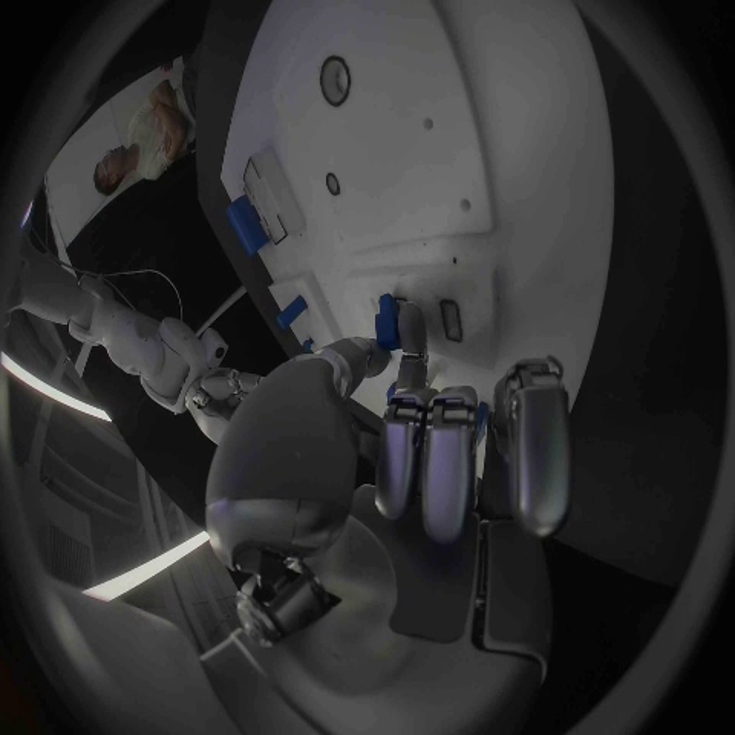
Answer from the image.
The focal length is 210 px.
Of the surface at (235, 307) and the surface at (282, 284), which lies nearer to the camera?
The surface at (282, 284).
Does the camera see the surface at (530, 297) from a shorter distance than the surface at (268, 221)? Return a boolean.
True
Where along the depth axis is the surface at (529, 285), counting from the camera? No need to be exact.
3 in.
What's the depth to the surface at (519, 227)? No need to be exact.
3 in.
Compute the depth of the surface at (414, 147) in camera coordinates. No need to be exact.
3 in.
